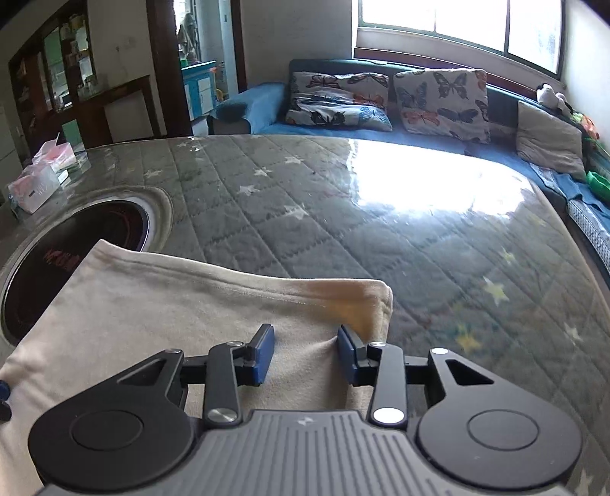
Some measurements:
ok so the spot at (348, 182) and the spot at (345, 28), which one is further away from the camera in this shot spot at (345, 28)
Need depth of the spot at (320, 48) from the camera. Give it in m. Just the number. 1.53
checking depth order, the spot at (337, 217) or the spot at (104, 95) nearer the camera? spot at (337, 217)
Work out how far the spot at (269, 100) is from the camera's viewpoint. Give it in m. Just the number. 1.38
